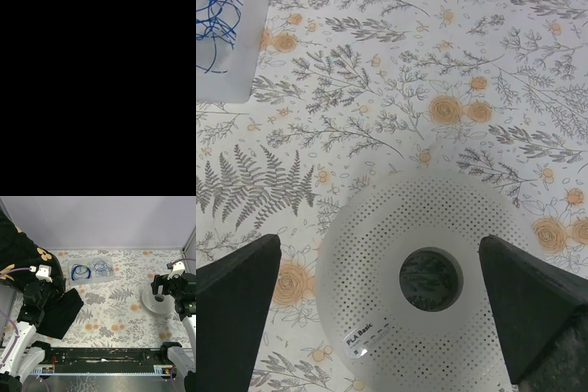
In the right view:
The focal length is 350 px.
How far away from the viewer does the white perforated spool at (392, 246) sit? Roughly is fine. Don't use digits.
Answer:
Three hundred eight millimetres
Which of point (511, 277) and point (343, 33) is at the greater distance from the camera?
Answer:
Point (343, 33)
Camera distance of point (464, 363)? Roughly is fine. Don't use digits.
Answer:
Two hundred eighty-three millimetres
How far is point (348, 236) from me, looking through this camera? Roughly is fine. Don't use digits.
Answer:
Three hundred twelve millimetres
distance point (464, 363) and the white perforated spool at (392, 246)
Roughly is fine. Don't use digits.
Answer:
One hundred ten millimetres
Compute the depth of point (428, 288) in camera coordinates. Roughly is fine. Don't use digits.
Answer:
Three hundred sixty-three millimetres
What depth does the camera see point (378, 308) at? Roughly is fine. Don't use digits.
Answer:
Two hundred ninety-five millimetres
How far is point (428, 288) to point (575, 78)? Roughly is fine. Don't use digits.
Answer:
Three hundred fourteen millimetres
